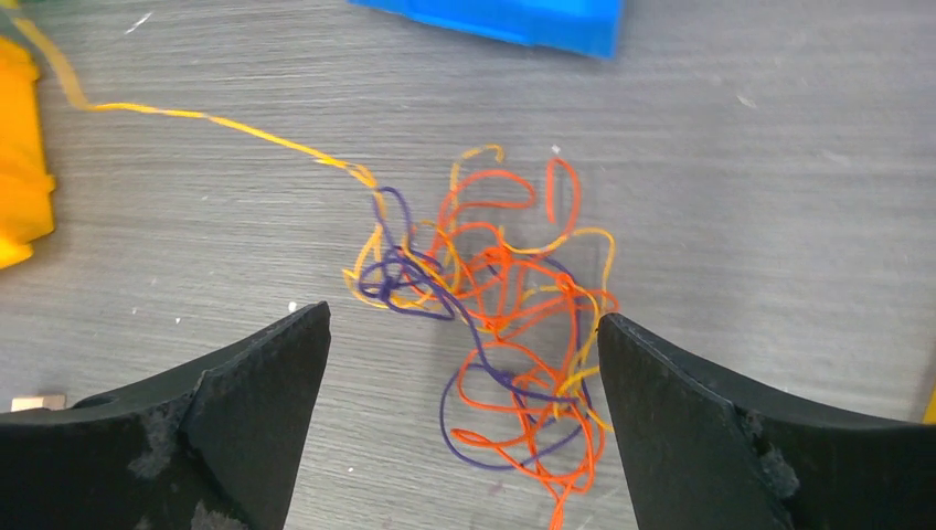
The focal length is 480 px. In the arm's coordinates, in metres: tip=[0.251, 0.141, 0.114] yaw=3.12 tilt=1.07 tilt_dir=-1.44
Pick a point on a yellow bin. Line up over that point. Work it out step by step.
Yellow bin: pixel (28, 184)
Where the gripper would land: (514, 331)
Offset right in the picture ≈ -0.320 m
Offset up in the picture ≈ 0.094 m
Picture right, in the arm's axes = (cos(yaw), sin(yaw)) = (cos(3.12), sin(3.12)) = (-1.000, 0.022)
Picture up, in the arm's axes = (-sin(yaw), cos(yaw)) = (-0.022, -1.000)
Move = offset right · picture right + offset up · picture up = -0.320 · (-1.000, 0.022) + 0.094 · (-0.022, -1.000) = (0.318, -0.101) m
Target = tip + move = (0.251, 0.141) + (0.318, -0.101) = (0.569, 0.040) m
Length of the move = √(0.318² + (-0.101)²) = 0.334 m
Lined up already (within 0.02 m)? 0.334 ≥ 0.02, so no
